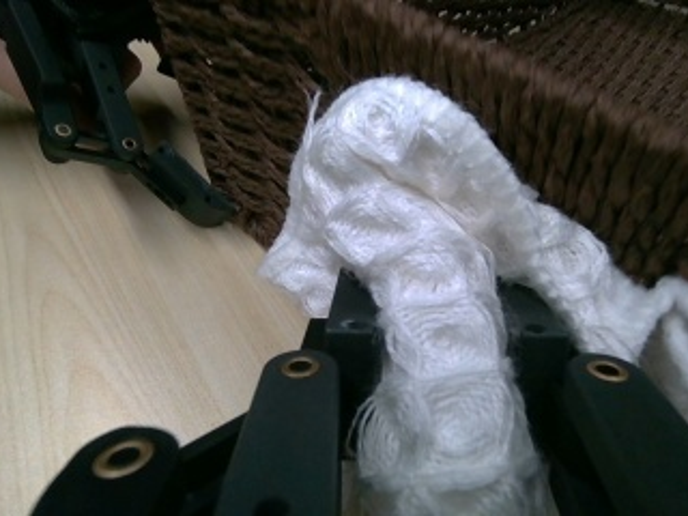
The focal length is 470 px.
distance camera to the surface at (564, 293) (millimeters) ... 81
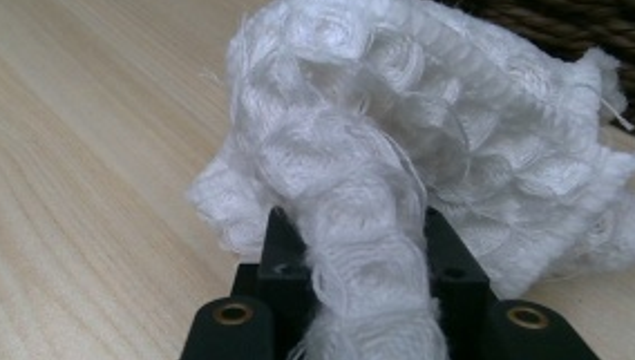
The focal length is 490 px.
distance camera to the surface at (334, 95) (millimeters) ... 85
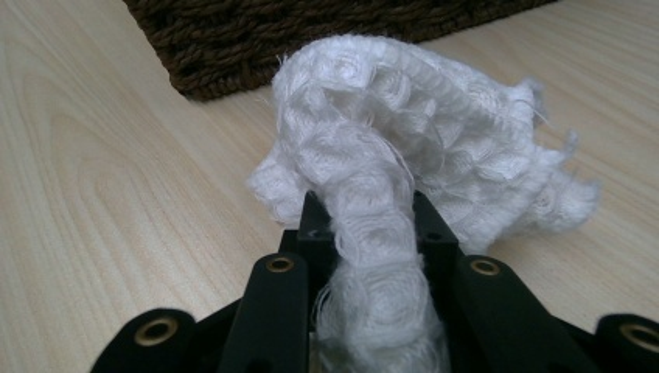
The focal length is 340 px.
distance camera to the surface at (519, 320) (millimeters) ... 54
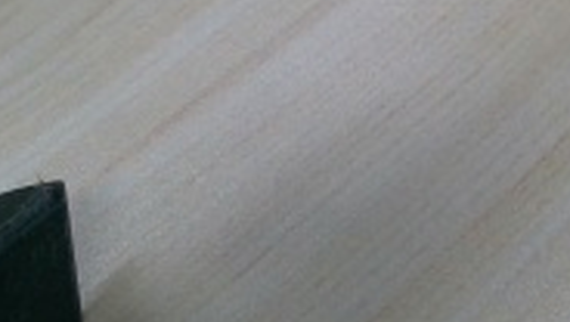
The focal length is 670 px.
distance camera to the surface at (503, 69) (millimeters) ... 115
